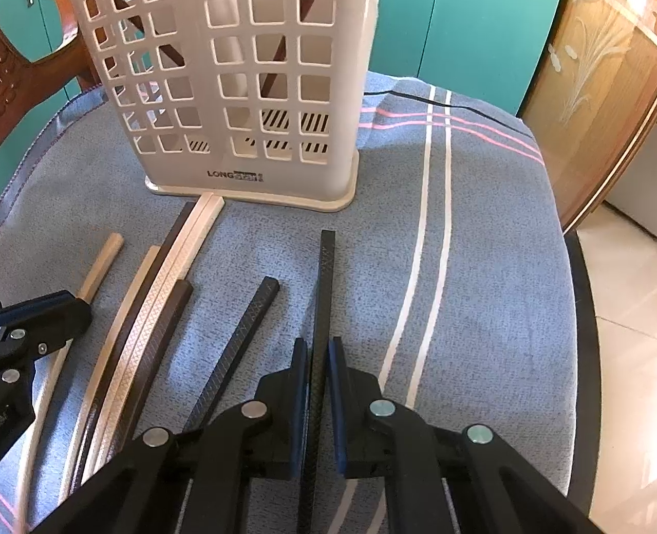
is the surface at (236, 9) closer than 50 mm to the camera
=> No
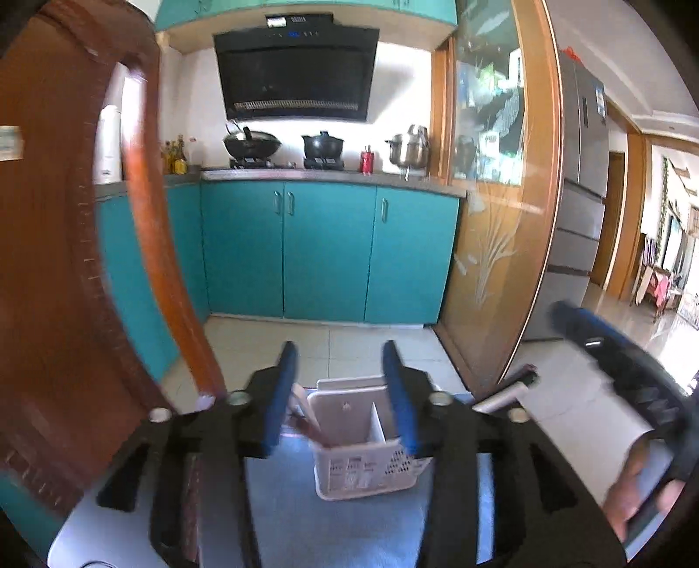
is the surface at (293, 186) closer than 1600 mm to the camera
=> Yes
